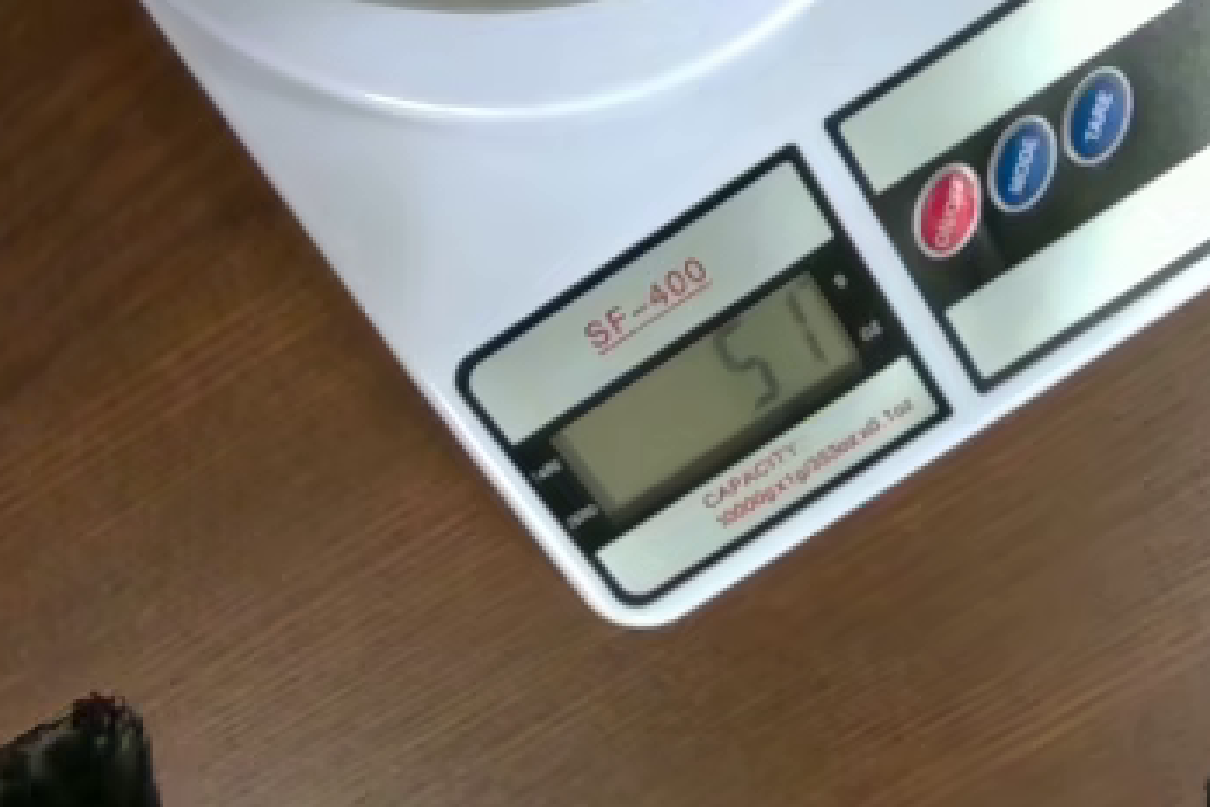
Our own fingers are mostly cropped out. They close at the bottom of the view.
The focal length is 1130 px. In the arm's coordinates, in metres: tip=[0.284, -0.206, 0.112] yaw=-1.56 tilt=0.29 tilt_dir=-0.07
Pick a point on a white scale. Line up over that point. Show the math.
White scale: at (742, 210)
Where the gripper would land: (683, 477)
Gap right in the picture ≈ 0.009 m
Gap up in the picture ≈ 0.046 m
Picture right, in the arm's axes = (cos(yaw), sin(yaw)) = (cos(-1.56), sin(-1.56)) = (0.011, -1.000)
Picture up, in the arm's axes = (-sin(yaw), cos(yaw)) = (1.000, 0.011)
Move = gap right · picture right + gap up · picture up = 0.009 · (0.011, -1.000) + 0.046 · (1.000, 0.011) = (0.046, -0.008) m
Goal = tip + move = (0.284, -0.206) + (0.046, -0.008) = (0.330, -0.214) m
Length of the move = √(0.046² + (-0.008)²) = 0.047 m
Lined up already (within 0.02 m)? 0.047 ≥ 0.02, so no
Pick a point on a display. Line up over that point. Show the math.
Display: at (773, 353)
Where the gripper would land: (683, 477)
Gap right in the picture ≈ 0.015 m
Gap up in the picture ≈ 0.022 m
Picture right, in the arm's axes = (cos(yaw), sin(yaw)) = (cos(-1.56), sin(-1.56)) = (0.011, -1.000)
Picture up, in the arm's axes = (-sin(yaw), cos(yaw)) = (1.000, 0.011)
Move = gap right · picture right + gap up · picture up = 0.015 · (0.011, -1.000) + 0.022 · (1.000, 0.011) = (0.022, -0.015) m
Goal = tip + move = (0.284, -0.206) + (0.022, -0.015) = (0.306, -0.221) m
Length of the move = √(0.022² + (-0.015)²) = 0.027 m
Lined up already (within 0.02 m)? 0.027 ≥ 0.02, so no
